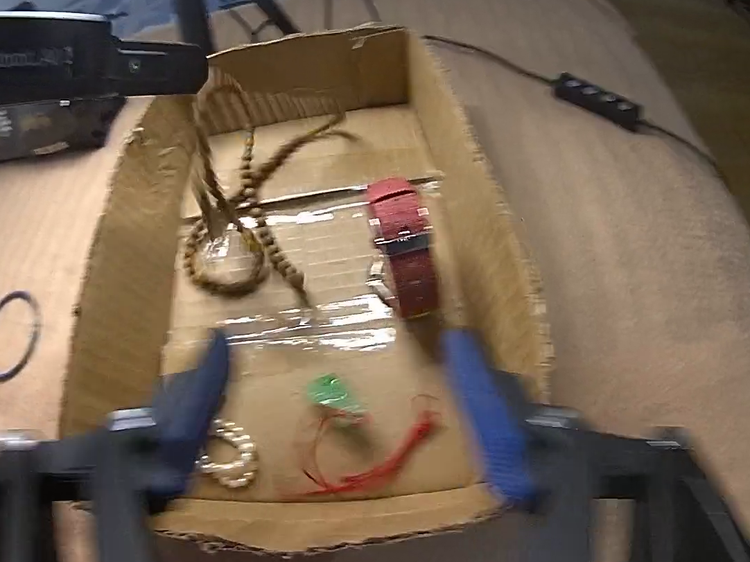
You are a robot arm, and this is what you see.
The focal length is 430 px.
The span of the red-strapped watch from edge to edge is 1.9 centimetres.
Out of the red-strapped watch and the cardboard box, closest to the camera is the red-strapped watch.
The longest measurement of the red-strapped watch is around 5.8 centimetres.
